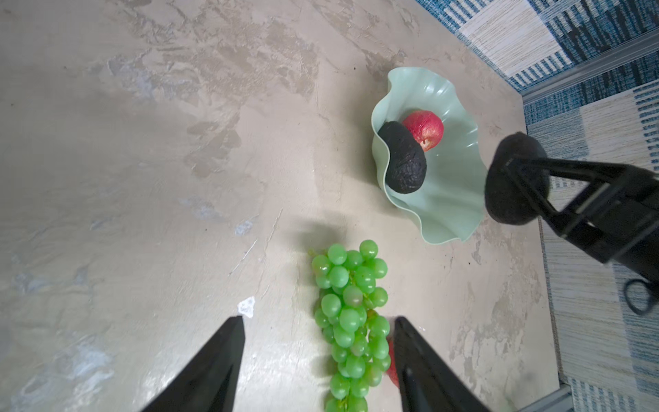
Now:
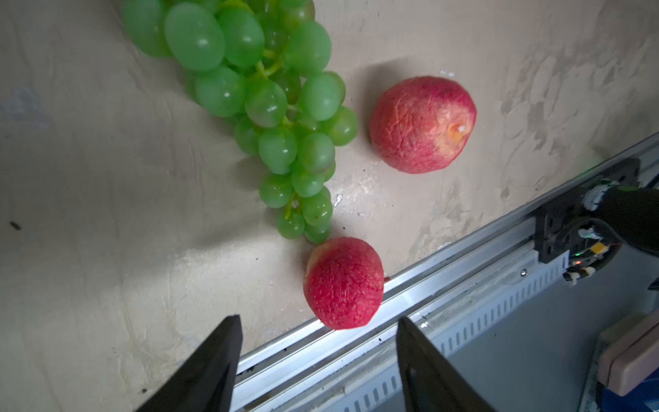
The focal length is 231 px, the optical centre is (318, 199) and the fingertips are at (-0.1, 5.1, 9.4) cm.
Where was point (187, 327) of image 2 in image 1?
out of view
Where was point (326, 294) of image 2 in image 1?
out of view
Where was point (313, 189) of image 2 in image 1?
[362, 393]
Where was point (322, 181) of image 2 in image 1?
[368, 390]
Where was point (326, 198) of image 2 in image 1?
[365, 400]
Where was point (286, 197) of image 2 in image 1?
[345, 393]
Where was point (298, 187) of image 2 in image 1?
[355, 389]
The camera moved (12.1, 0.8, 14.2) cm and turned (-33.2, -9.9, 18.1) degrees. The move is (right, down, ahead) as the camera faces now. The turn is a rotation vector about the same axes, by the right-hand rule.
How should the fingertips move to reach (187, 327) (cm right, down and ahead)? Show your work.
Same point in image 1: out of view, so can't triangulate
Depth by eye ≈ 15.4 cm
Right of the camera ≈ -8.7 cm
Down from the camera ≈ 8.0 cm
Offset = (right, down, depth) - fingertips = (-8.7, 8.0, 15.4) - (-0.1, 5.1, 9.4) = (-8.6, 2.9, 6.0) cm
Is that point where the fingertips would close? no
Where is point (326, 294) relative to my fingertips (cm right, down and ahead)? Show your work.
Same point in image 1: out of view, so can't triangulate
Depth by eye ≈ 13.5 cm
Right of the camera ≈ 0.5 cm
Down from the camera ≈ 5.2 cm
Offset = (right, down, depth) - fingertips = (0.5, 5.2, 13.5) - (-0.1, 5.1, 9.4) = (0.6, 0.1, 4.1) cm
Is that point where the fingertips would close? no
